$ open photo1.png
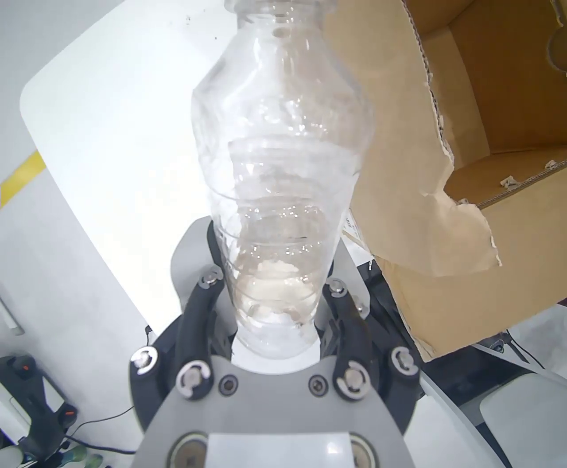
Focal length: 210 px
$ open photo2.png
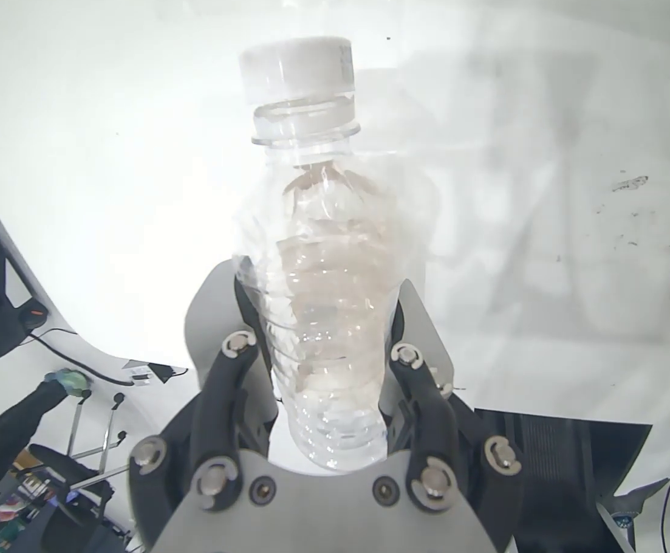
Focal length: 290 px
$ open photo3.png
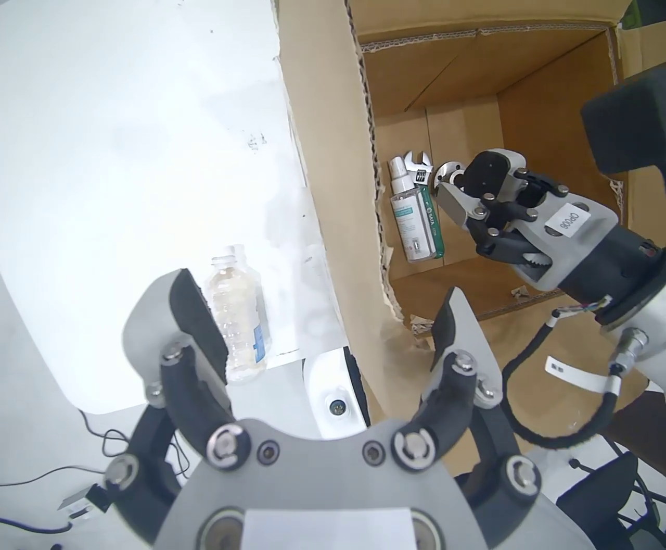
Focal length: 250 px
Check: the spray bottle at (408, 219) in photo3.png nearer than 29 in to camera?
Yes.
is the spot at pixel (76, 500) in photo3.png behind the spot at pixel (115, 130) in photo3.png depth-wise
Yes.
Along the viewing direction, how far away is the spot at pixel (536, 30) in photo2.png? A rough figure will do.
~4 in.
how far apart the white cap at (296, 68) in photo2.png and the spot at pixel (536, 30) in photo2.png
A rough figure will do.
~4 in.
